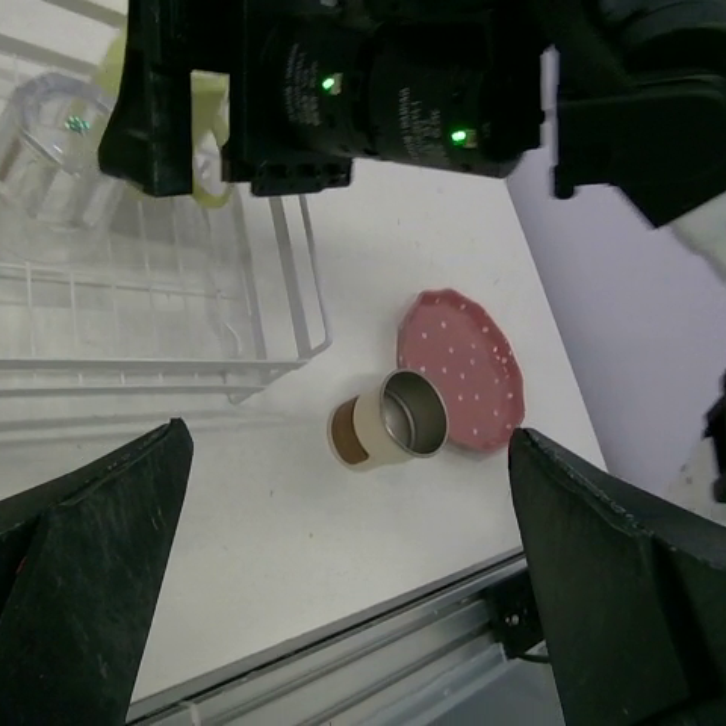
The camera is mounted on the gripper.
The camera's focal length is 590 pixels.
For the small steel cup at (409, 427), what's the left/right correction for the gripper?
37 mm to the right
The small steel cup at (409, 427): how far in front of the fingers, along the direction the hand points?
224 mm
